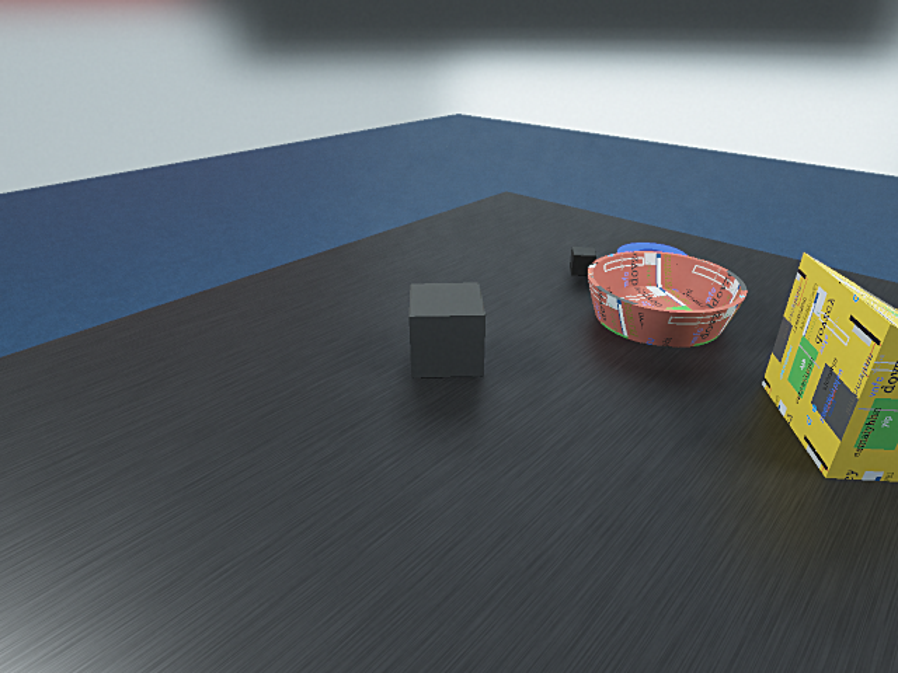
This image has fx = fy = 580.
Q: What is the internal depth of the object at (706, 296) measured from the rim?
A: Approx. 3.1 centimetres
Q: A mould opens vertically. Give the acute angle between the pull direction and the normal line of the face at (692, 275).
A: Approx. 74°
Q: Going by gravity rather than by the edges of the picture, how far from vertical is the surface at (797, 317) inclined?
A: Approx. 0°
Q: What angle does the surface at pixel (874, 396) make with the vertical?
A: Approx. 0°
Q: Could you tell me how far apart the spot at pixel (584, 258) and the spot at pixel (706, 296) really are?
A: Approx. 12.1 centimetres
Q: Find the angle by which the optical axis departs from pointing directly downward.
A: Approx. 61°
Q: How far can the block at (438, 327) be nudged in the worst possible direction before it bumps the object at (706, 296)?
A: Approx. 10.2 centimetres
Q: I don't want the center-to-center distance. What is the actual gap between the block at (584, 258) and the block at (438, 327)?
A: Approx. 16.9 centimetres
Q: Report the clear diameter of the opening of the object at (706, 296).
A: Approx. 12.1 centimetres
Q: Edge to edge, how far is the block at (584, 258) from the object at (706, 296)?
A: Approx. 3.4 centimetres
